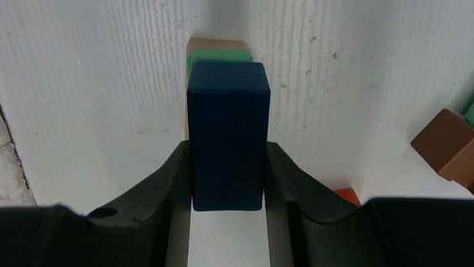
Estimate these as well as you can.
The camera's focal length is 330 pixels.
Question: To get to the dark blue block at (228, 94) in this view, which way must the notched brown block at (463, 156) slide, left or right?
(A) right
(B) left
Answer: B

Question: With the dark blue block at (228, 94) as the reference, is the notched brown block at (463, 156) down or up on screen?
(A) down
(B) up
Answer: A

